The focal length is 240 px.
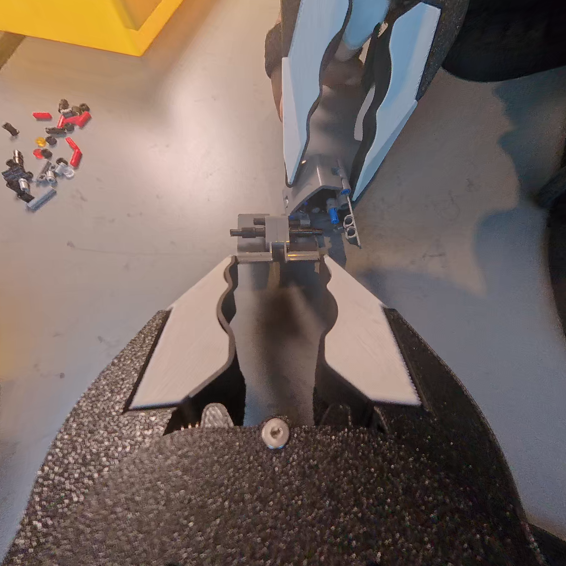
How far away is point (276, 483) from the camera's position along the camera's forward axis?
0.147ft

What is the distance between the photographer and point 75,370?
158mm

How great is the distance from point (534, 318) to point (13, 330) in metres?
0.35

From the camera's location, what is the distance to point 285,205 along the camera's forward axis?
0.19 metres

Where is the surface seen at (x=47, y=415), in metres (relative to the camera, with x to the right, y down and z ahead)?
(-0.149, 0.084, 0.150)

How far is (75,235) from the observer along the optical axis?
0.19 metres

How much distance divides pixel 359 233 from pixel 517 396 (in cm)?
13.7

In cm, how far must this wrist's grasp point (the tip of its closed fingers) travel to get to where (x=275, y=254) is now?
1.5

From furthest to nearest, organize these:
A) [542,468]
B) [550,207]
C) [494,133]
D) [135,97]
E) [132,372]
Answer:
[135,97], [494,133], [550,207], [542,468], [132,372]

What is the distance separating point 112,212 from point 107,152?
0.07m

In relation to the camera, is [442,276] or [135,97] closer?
[442,276]

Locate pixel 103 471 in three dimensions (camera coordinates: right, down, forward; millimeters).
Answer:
(-37, 39, 49)

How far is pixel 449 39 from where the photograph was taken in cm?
12.9

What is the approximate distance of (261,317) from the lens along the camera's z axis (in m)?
0.16

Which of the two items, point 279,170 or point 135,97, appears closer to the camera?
point 279,170

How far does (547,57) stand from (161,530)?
0.39m

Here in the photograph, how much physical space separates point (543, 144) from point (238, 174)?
0.25m

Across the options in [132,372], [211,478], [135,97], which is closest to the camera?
[211,478]

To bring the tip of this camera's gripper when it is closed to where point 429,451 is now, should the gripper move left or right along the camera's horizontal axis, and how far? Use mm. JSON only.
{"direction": "right", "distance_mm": 33}

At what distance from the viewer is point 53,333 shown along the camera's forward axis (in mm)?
166

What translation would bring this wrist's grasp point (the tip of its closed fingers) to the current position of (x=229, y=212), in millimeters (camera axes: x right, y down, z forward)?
(-43, -41, 37)

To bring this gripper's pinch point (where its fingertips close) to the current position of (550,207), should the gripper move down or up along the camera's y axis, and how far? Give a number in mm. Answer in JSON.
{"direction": "up", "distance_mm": 41}

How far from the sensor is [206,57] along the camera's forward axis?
0.813 ft

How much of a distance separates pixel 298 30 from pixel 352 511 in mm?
191

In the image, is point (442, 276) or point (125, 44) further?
point (125, 44)

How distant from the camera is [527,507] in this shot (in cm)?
12.3

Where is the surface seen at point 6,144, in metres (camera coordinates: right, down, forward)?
(-0.260, -0.130, 0.223)
